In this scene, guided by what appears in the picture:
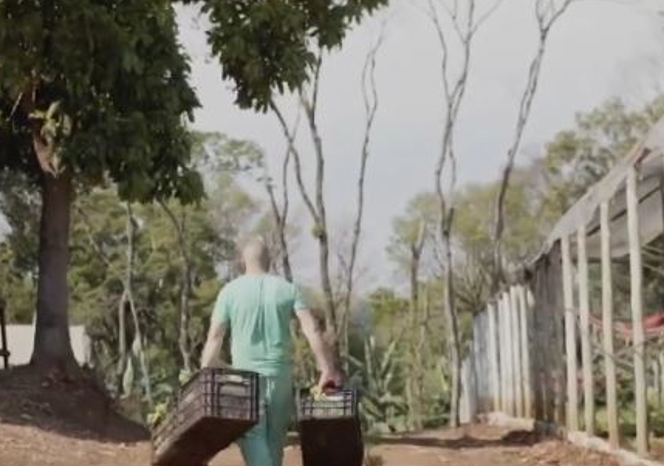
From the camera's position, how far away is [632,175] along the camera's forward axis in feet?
39.8

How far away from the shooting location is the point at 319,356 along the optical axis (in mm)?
9231

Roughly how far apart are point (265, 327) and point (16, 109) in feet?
36.4

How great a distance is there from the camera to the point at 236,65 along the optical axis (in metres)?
19.5

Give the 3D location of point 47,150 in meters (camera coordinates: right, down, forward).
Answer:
(-3.39, -0.98, 19.52)

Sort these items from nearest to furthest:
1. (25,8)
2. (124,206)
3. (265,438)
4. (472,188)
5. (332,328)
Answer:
(265,438) < (25,8) < (332,328) < (124,206) < (472,188)

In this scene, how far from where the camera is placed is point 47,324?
20.8 m

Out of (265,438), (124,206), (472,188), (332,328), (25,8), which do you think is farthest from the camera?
(472,188)

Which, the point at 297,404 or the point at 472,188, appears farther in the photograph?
the point at 472,188

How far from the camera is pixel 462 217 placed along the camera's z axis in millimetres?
52961

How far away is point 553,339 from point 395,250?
37.6m

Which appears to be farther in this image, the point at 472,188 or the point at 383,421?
the point at 472,188

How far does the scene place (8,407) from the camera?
61.1ft

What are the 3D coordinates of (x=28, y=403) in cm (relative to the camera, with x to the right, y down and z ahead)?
(-357, 201, 1929)

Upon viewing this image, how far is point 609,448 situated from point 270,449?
5.09 m

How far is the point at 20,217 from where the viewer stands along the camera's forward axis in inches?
1406

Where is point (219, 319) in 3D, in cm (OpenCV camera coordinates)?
(-65, 50, 942)

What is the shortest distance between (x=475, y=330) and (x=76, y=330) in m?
18.8

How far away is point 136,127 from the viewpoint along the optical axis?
18.5 meters

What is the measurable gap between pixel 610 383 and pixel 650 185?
12.5ft

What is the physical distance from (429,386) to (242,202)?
29.0 feet

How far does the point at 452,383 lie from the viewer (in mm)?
33248

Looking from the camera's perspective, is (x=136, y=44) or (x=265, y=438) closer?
(x=265, y=438)
